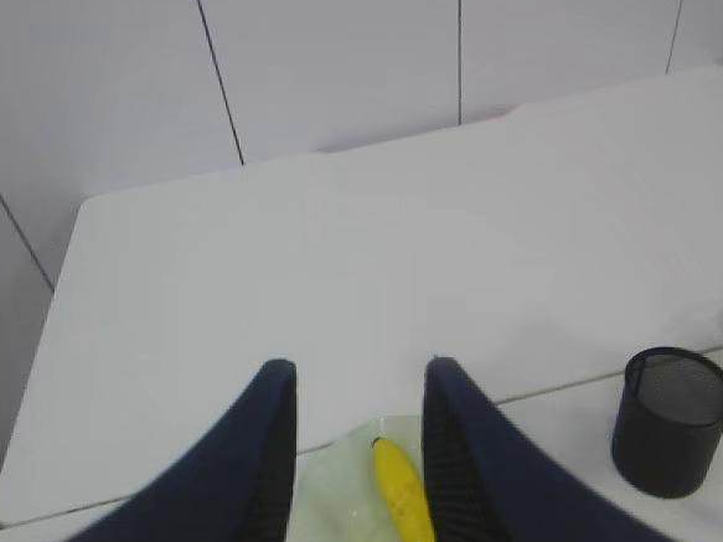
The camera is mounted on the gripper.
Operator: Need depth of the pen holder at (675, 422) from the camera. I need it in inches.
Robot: 19.1 in
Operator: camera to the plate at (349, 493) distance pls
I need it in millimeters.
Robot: 554 mm
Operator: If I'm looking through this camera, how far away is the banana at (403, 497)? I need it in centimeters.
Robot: 52.7 cm
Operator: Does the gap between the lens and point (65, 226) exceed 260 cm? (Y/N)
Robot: N
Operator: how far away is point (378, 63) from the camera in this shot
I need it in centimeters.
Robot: 100.1 cm
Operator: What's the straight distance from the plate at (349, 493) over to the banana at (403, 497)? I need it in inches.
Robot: 2.1 in
